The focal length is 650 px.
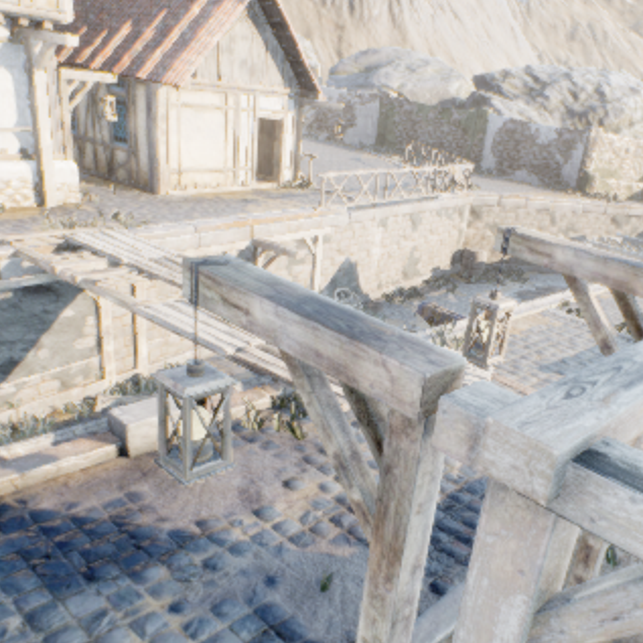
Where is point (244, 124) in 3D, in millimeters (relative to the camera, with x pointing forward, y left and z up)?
(21554, 2158, 5974)

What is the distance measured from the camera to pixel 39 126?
53.6ft

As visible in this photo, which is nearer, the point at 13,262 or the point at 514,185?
the point at 13,262

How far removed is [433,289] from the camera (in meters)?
25.6

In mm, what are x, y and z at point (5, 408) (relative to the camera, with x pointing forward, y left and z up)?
(13675, 5997, -1792)

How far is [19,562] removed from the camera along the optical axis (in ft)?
18.0

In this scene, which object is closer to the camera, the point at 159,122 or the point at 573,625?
the point at 573,625

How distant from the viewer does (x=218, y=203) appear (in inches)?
776

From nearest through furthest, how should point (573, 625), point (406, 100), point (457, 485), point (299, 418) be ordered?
1. point (573, 625)
2. point (457, 485)
3. point (299, 418)
4. point (406, 100)

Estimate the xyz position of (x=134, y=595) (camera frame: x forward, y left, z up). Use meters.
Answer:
(5.18, 1.42, -2.16)

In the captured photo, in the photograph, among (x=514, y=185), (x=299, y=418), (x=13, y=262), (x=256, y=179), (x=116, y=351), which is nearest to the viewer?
(x=299, y=418)

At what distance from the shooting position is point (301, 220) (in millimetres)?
19003

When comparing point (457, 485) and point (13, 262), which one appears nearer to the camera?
point (457, 485)

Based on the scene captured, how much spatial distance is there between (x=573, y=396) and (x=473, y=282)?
25.5 m

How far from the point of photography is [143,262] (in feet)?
41.4

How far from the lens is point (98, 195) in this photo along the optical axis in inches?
743

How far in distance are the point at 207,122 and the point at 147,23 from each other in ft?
9.85

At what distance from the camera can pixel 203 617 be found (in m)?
4.97

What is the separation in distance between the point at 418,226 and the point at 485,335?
65.8 ft

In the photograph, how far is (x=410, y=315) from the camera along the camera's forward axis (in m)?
22.3

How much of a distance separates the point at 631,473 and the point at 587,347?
34.1ft

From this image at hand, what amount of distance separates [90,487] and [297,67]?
18.4 m

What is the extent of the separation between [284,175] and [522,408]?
73.3 feet
